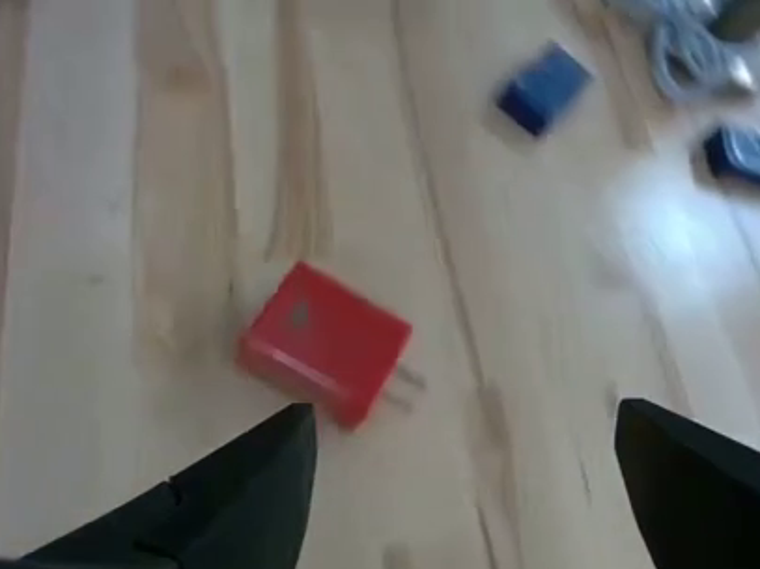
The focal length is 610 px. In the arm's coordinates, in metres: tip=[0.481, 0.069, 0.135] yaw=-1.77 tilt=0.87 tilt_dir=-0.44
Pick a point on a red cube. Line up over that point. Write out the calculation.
Red cube: at (325, 346)
Spot straight below the gripper: (352, 549)
Error right in the image ≈ -0.019 m
Error up in the image ≈ 0.073 m
Image right, in the arm's axes = (cos(yaw), sin(yaw)) = (cos(-1.77), sin(-1.77)) = (-0.198, -0.980)
Image up, in the arm's axes = (-sin(yaw), cos(yaw)) = (0.980, -0.198)
Move = error right × image right + error up × image up = -0.019 × (-0.198, -0.980) + 0.073 × (0.980, -0.198) = (0.075, 0.004) m
Goal = tip + move = (0.481, 0.069) + (0.075, 0.004) = (0.556, 0.073) m
Distance to move = √(0.075² + 0.004²) = 0.075 m
Already lined up (within 0.02 m)? 0.075 ≥ 0.02, so no
